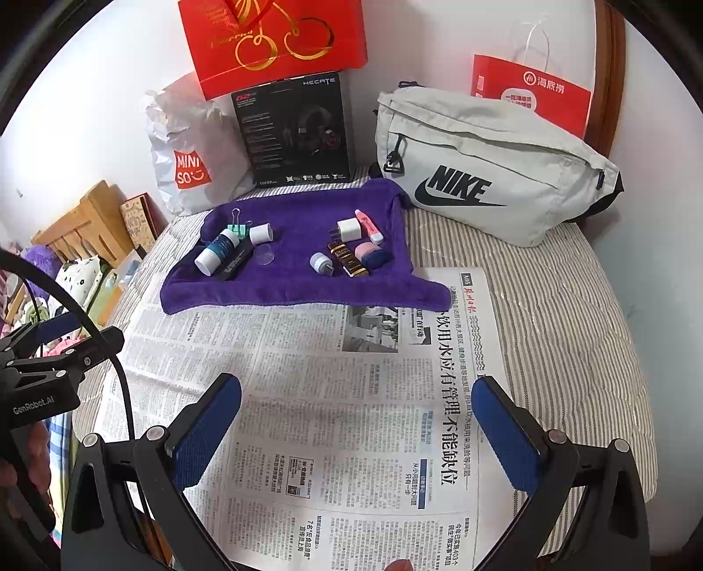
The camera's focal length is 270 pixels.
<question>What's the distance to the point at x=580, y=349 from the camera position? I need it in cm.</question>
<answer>25.1 centimeters</answer>
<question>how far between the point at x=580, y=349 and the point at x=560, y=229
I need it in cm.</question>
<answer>26.3 centimeters</answer>
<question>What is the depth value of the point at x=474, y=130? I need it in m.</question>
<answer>0.311 meters</answer>
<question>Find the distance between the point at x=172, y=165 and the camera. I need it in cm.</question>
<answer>41.3 centimeters</answer>
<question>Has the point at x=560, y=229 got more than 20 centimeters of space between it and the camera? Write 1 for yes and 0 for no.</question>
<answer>1</answer>
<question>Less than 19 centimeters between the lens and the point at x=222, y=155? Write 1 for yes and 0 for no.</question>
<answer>0</answer>
